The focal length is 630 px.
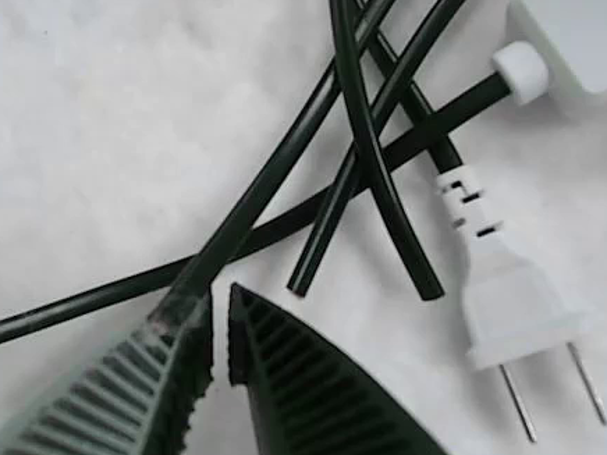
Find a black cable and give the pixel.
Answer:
(276, 178)

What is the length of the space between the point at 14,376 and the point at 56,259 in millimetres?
30

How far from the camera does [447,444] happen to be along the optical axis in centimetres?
13.3

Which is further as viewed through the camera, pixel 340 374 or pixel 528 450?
pixel 528 450

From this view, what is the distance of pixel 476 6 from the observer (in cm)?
13.6

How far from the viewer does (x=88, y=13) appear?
0.516 ft

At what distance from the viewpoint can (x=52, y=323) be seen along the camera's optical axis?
14.3cm

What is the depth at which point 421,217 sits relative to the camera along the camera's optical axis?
0.449ft

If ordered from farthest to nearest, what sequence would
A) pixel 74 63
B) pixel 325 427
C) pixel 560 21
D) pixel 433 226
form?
pixel 74 63
pixel 433 226
pixel 560 21
pixel 325 427

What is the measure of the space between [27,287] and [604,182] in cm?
13.3

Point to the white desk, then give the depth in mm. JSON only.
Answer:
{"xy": [13, 132], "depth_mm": 159}

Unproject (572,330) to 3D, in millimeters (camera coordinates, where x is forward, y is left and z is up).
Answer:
(119, -48, -18)

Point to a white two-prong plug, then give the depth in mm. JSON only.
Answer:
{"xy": [514, 309], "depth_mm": 125}

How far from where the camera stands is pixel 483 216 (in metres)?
0.13

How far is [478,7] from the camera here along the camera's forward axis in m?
0.14

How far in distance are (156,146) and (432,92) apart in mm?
65

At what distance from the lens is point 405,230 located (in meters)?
0.13

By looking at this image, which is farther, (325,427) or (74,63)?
(74,63)

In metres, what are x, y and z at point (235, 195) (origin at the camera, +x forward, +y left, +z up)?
(0.145, 0.016, 0.007)

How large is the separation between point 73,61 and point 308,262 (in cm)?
8.3
